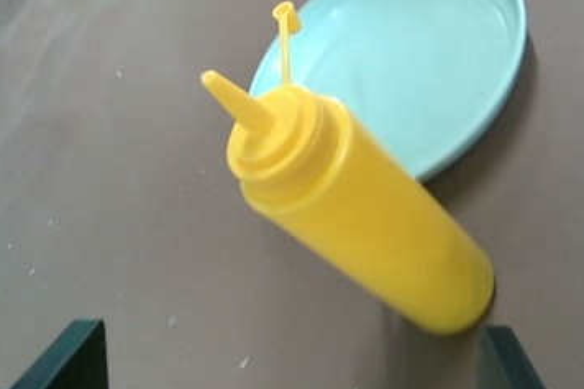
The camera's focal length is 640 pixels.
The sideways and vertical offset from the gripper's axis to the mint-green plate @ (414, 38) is 6.2 cm to the right and 7.5 cm up.
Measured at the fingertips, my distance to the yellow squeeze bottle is 5.6 cm.
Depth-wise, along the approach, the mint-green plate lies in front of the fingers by 26.9 cm.
